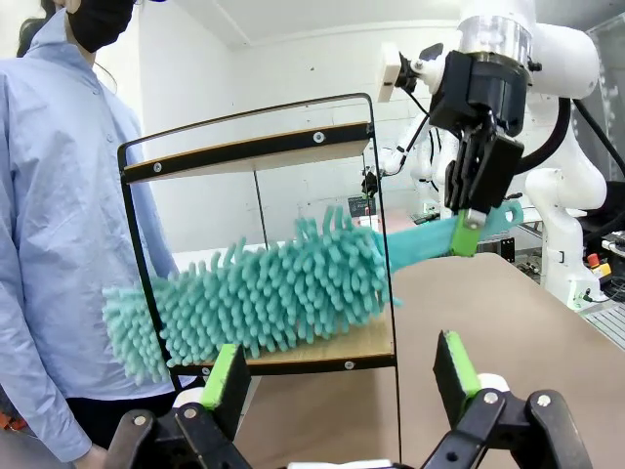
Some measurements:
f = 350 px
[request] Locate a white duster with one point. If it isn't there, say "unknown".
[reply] unknown
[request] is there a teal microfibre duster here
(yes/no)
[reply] yes
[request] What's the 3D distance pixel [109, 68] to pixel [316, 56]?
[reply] 2336 millimetres
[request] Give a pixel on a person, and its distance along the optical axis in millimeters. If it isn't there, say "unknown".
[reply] [60, 214], 372 millimetres
